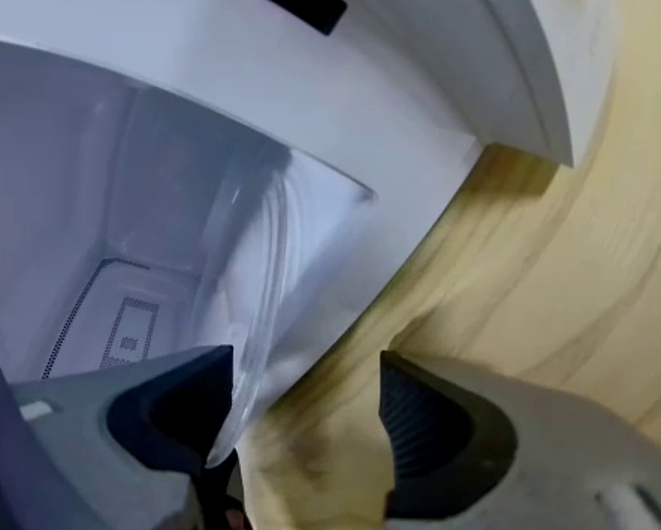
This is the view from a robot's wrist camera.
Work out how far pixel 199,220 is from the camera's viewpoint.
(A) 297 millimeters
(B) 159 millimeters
(A)
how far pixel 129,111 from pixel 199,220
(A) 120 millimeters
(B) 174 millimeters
(B)
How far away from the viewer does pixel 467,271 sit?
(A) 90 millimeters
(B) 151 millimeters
(A)
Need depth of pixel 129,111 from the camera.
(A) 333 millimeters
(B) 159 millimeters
(B)
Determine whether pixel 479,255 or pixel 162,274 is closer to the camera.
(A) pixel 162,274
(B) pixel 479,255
(B)
